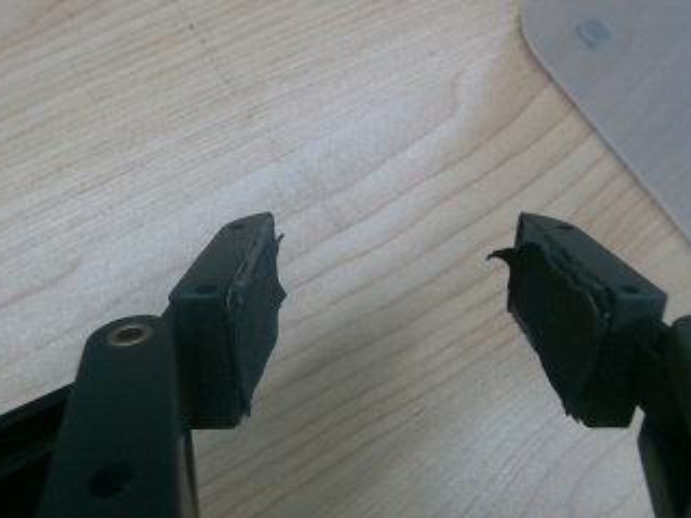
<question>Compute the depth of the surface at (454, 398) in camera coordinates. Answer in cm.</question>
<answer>12.8 cm</answer>
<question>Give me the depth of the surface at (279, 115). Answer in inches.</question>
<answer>6.0 in</answer>
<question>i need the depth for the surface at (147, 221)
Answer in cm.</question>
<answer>13.9 cm</answer>
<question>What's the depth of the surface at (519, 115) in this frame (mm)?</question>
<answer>158 mm</answer>
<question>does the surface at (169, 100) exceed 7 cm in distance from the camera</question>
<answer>yep</answer>
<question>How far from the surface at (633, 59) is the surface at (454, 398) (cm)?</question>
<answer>14.1 cm</answer>
